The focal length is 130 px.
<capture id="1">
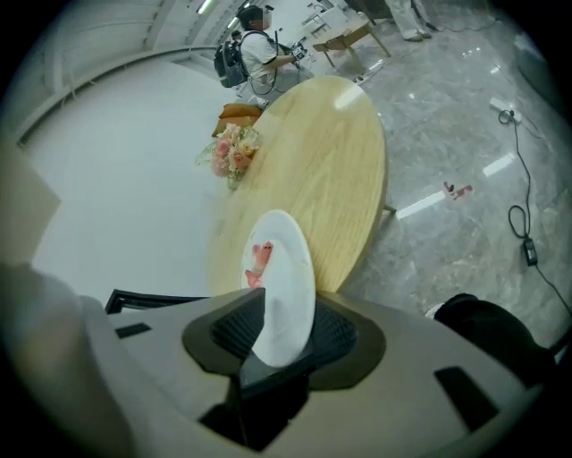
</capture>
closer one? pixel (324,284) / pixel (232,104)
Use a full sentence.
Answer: Of pixel (232,104) and pixel (324,284), the one nearer the lens is pixel (324,284).
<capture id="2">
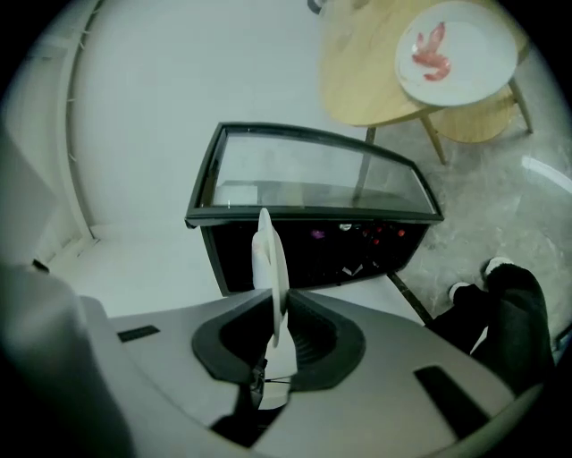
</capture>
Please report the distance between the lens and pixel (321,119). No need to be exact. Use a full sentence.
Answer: Seen from the camera, pixel (321,119) lies at a depth of 0.72 meters.
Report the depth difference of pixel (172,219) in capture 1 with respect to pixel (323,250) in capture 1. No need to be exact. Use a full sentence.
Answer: Relative to pixel (323,250) in capture 1, pixel (172,219) in capture 1 is further back by 0.63 meters.
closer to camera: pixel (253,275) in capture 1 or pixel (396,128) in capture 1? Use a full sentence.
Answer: Comparing pixel (253,275) in capture 1 with pixel (396,128) in capture 1, the nearer to the camera is pixel (253,275) in capture 1.
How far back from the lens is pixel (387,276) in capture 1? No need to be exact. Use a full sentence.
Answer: From where the picture was taken, pixel (387,276) in capture 1 is about 0.56 meters away.
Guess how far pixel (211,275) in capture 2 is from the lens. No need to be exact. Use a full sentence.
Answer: The distance from the camera to pixel (211,275) in capture 2 comes out to 0.65 meters.
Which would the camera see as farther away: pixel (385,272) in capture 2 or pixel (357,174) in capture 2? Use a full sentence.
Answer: Between pixel (385,272) in capture 2 and pixel (357,174) in capture 2, the more distant from the lens is pixel (385,272) in capture 2.
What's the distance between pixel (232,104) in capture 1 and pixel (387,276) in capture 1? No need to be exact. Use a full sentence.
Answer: Pixel (232,104) in capture 1 and pixel (387,276) in capture 1 are 2.25 meters apart.
